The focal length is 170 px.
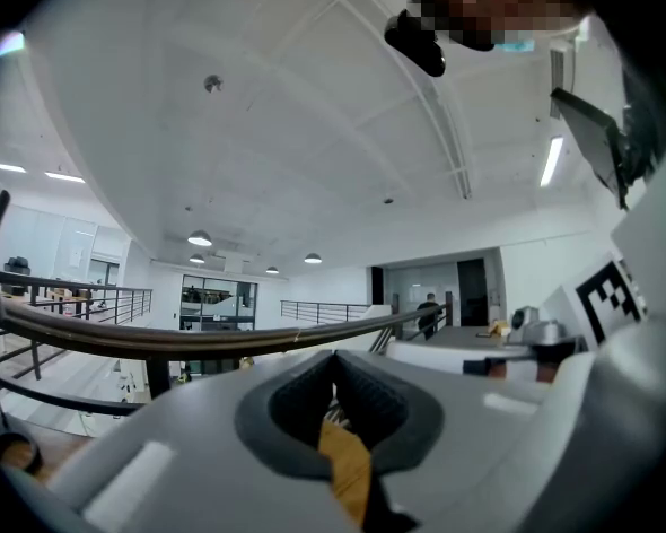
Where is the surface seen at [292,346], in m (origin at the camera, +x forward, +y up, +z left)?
(0.550, -0.277, 0.138)

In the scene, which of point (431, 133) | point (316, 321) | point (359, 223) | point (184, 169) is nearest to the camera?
point (431, 133)

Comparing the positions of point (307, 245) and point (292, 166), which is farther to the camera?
point (307, 245)

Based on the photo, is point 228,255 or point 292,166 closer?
point 292,166

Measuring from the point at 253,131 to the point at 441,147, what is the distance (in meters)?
2.993

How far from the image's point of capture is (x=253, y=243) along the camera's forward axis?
232.58 inches

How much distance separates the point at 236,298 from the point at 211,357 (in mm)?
7426

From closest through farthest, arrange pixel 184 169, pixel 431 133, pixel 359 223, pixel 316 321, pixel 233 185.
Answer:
pixel 431 133 → pixel 184 169 → pixel 233 185 → pixel 359 223 → pixel 316 321

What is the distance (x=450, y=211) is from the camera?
3478mm

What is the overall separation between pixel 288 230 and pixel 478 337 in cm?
520.4

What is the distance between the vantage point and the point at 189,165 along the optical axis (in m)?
2.290

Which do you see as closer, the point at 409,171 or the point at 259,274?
the point at 409,171

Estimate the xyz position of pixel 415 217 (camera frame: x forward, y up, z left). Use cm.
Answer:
(403.7, 125.4, -212.9)

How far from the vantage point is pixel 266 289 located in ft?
22.871

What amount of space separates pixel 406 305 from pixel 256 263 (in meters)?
6.011

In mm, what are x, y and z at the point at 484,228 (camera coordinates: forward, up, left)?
(2969, 813, -3315)

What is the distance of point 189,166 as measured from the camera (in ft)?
7.606

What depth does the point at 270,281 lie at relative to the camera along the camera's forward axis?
23.175 feet

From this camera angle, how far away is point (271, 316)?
6.760 metres

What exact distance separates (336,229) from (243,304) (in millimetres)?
5085

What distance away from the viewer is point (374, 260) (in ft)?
15.447

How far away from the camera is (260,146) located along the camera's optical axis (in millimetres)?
2287

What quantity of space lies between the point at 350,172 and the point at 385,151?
771mm
